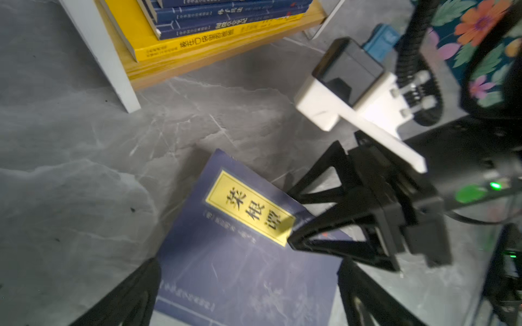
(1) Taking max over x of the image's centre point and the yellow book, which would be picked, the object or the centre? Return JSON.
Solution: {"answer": "the centre"}
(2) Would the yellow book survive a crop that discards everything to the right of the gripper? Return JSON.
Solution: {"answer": "yes"}
